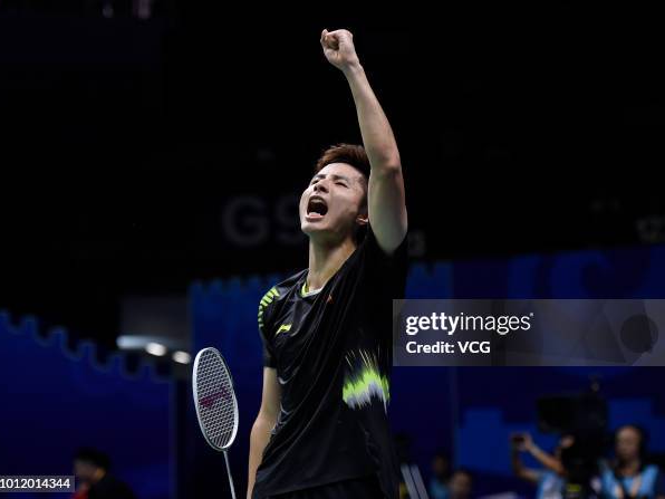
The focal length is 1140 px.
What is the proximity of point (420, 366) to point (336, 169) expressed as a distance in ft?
21.6

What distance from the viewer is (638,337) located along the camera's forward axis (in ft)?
27.3

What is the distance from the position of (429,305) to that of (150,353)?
395cm

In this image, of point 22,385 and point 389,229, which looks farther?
point 22,385

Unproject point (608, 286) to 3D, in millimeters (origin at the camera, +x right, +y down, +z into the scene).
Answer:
(2113, 282, 8713)

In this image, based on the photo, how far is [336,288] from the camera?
2.54 metres

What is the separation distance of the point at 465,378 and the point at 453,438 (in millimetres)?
493

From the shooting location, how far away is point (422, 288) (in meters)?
9.35

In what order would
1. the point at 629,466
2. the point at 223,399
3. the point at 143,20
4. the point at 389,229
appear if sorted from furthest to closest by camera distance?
the point at 143,20 > the point at 629,466 > the point at 223,399 > the point at 389,229

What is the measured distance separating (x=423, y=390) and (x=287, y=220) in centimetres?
218

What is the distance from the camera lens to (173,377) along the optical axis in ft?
32.1

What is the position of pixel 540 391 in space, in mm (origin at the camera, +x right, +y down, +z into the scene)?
(1634, 1113, 8939)

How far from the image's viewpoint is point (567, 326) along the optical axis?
8533 millimetres

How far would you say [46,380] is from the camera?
9529 mm

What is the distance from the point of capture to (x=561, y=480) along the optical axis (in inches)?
280

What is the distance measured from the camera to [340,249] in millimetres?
2672

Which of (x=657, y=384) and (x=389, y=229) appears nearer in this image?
(x=389, y=229)

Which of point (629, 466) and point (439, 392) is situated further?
point (439, 392)

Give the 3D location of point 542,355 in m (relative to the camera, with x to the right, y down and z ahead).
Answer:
(1.60, 0.81, 8.67)

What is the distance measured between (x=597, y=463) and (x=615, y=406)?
2542 millimetres

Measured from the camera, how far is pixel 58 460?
9.42m

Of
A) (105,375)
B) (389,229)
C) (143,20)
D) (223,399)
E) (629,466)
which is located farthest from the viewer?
(105,375)

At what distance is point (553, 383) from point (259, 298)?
2619mm
